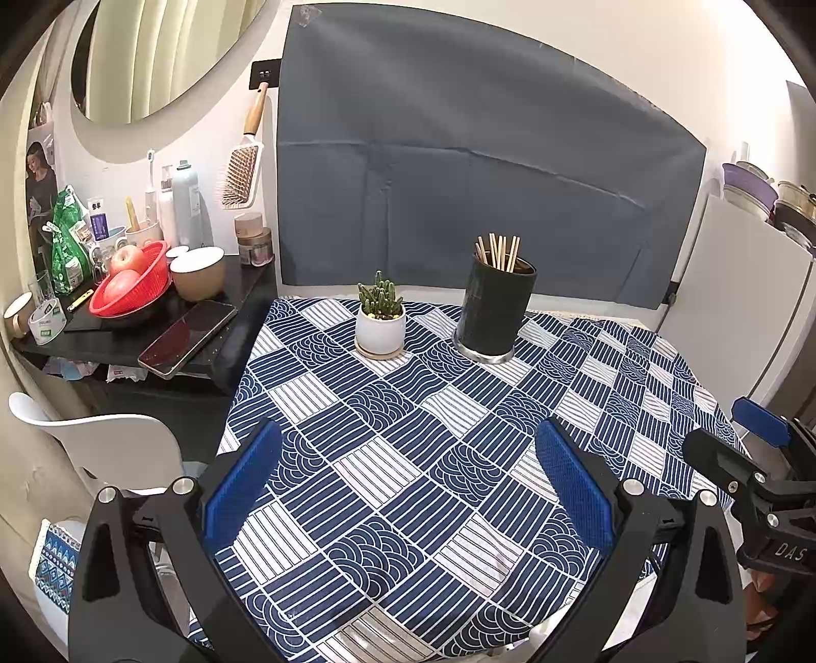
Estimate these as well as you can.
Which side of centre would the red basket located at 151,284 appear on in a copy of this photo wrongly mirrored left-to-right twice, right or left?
Left
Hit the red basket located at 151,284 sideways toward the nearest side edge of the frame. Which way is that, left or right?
Left
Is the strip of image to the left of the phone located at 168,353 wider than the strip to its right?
No
